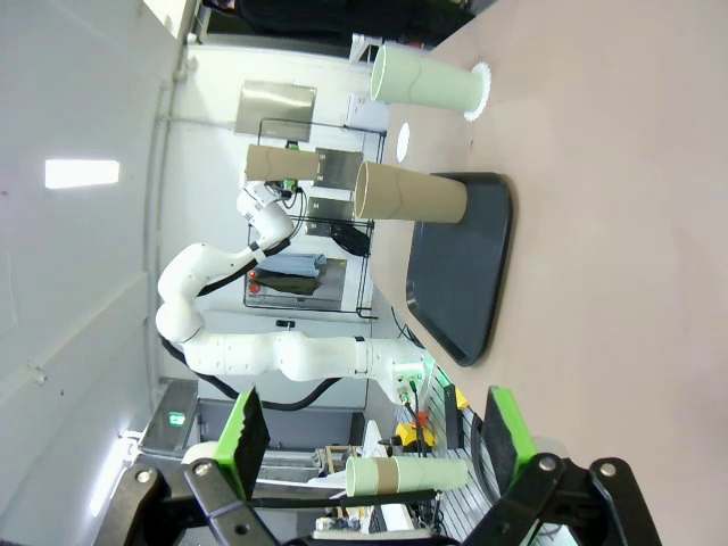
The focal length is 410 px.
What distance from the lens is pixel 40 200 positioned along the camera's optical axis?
1.913 m

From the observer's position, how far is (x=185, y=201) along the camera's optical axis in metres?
3.981

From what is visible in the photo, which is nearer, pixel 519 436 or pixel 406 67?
pixel 519 436

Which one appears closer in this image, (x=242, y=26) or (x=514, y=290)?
(x=514, y=290)

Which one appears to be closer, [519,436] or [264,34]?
[519,436]

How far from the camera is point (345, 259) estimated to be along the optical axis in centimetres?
442.4

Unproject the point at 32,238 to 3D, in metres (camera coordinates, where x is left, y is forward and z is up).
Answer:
(2.024, 1.878, 0.270)

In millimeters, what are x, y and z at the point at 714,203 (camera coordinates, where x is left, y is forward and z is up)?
(-232, 204, 54)

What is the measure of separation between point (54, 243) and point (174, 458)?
221.0cm

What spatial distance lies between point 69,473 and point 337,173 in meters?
3.744

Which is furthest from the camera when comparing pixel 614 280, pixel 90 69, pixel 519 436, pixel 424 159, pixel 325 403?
pixel 325 403

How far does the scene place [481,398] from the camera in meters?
0.512

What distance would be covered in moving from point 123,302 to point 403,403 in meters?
3.236

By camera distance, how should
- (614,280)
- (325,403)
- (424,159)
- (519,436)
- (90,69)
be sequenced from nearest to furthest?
(519,436)
(614,280)
(424,159)
(90,69)
(325,403)

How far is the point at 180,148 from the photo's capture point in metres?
3.863

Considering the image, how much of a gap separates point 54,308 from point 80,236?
1.930ft

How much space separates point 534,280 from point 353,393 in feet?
15.202

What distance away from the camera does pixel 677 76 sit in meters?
0.223

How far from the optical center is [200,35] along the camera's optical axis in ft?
12.114

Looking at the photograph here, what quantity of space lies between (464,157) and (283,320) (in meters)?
3.966

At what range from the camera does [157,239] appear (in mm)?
3923

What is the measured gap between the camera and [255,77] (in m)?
3.861

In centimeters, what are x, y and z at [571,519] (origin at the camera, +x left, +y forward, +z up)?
(-5.2, 8.5, -6.1)
